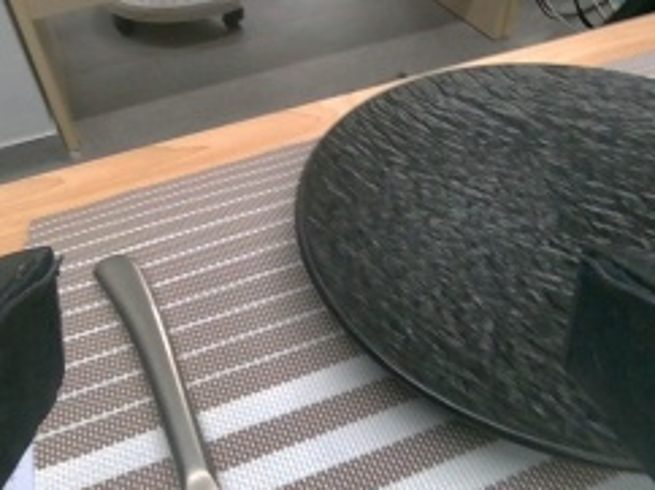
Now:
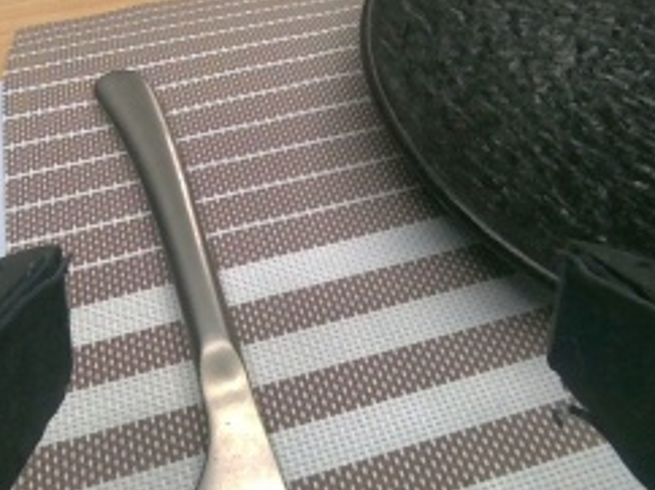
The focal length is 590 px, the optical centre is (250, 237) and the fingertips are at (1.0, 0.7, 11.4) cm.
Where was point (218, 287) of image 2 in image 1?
[197, 426]
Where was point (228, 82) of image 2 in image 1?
[199, 256]
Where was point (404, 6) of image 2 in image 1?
[328, 187]
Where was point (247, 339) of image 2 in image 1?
[222, 467]
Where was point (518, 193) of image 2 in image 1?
[420, 331]
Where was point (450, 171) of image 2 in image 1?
[365, 320]
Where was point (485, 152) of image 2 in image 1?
[395, 301]
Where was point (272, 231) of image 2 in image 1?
[237, 378]
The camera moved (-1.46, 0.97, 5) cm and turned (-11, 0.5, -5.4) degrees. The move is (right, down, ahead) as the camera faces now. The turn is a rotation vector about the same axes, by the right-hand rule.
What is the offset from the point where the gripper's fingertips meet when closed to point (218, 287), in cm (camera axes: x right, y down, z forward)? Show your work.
Match in image 1: (197, 426)
Lens distortion: small
With the camera's turn undone = (197, 426) rotated by (11, -0.5, 5.4) degrees = (182, 301)
Shift in x = 182 - 218 = -36 px
Pixels from centre = 182 - 250 = -68 px
Depth = (focal length × move right - pixels from centre × move ahead) / shift = (590 × (-1.46) - (-68) × 5) / (-36) = (-861.4 - (-340)) / (-36) = -521.4 / (-36) = 14.5 cm
Right of the camera = (x - centre x) × depth / focal length = (218 - 250) × 14.5 / 590 = -0.8 cm
Down from the camera = (y - centre y) × depth / focal length = (287 - 237) × 14.5 / 590 = 1.2 cm
From the fingertips = (right, down, depth) - fingertips = (-0.8, 1.2, 14.5) - (1.0, 0.7, 11.4) = (-1.8, 0.5, 3.1) cm
Between the fingers? no
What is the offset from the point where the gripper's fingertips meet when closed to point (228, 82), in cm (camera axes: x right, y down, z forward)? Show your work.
Match in image 1: (199, 256)
Lens distortion: small
With the camera's turn undone = (199, 256) rotated by (11, -0.5, 5.4) degrees = (197, 137)
Shift in y = 137 - 82 = 55 px
Pixels from centre = 137 - 237 = -100 px
Depth = (focal length × move down - pixels from centre × move ahead) / shift = (590 × 0.97 - (-100) × 5) / 55 = (572.3 - (-500)) / 55 = 1072.3 / 55 = 19.5 cm
Right of the camera = (x - centre x) × depth / focal length = (228 - 250) × 19.5 / 590 = -0.7 cm
Down from the camera = (y - centre y) × depth / focal length = (82 - 237) × 19.5 / 590 = -5.1 cm
From the fingertips = (right, down, depth) - fingertips = (-0.7, -5.1, 19.5) - (1.0, 0.7, 11.4) = (-1.7, -5.8, 8.1) cm
Between the fingers? no
